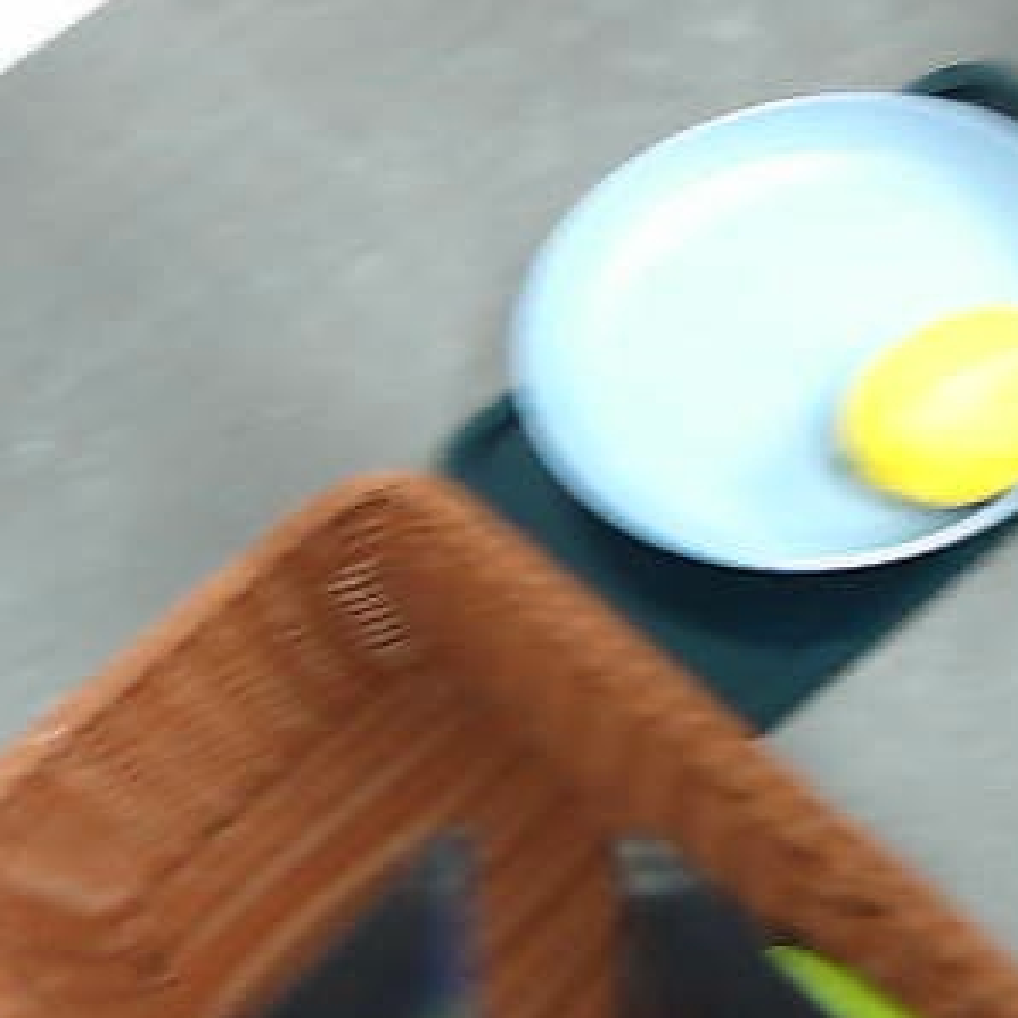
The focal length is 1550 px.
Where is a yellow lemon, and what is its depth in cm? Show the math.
Pixel: (985, 394)
Edges: (929, 324), (1014, 484)
Size in pixels = sqrt((1014 - 929)^2 + (484 - 324)^2) = 181 px
True size: about 5.6 cm
Depth = focal length * true size / size in pixels = 1550 * 5.6 / 181 = 48.0 cm
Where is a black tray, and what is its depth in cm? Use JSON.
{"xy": [766, 637], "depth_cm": 48.5}
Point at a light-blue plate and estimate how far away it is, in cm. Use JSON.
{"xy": [712, 295], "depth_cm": 56.6}
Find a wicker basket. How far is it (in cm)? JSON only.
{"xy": [387, 678], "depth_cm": 50.6}
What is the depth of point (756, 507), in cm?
51.0
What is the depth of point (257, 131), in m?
0.685
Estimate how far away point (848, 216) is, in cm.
57.0
